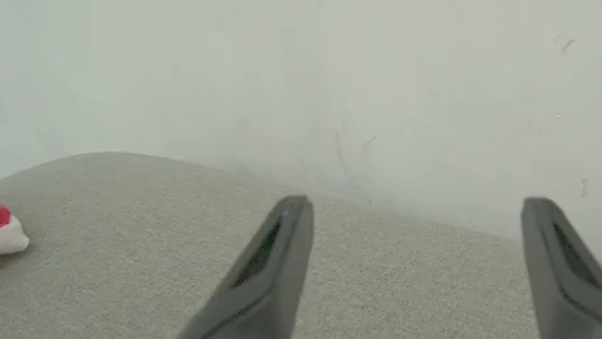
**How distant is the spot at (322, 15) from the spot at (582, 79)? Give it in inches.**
about 10.2 inches

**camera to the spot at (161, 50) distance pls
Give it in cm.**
about 73.0 centimeters

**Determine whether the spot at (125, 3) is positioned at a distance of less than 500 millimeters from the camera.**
no

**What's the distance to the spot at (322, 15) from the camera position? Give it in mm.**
about 546 millimeters

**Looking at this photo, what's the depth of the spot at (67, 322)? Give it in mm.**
about 348 millimeters

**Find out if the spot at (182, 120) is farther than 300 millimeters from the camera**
yes

